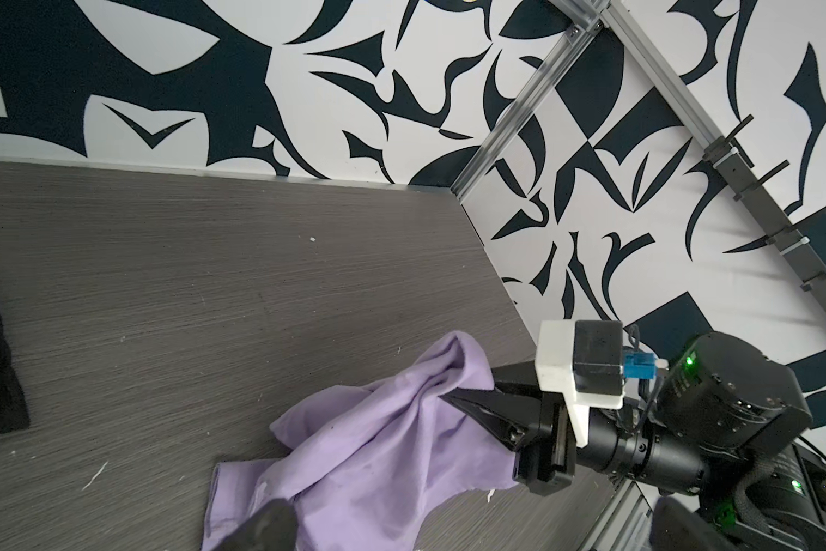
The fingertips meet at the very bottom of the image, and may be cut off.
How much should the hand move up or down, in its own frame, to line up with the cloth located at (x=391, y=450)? 13.1 centimetres down
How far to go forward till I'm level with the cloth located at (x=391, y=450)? 14.9 centimetres
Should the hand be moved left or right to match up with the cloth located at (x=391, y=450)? left
